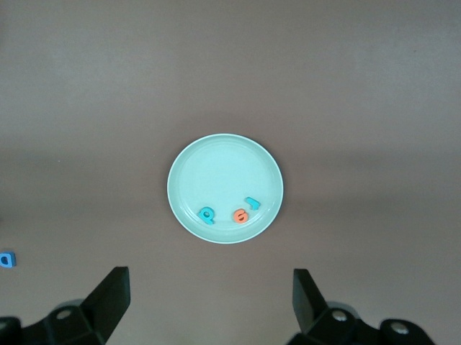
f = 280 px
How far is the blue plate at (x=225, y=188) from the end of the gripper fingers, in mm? 333 mm
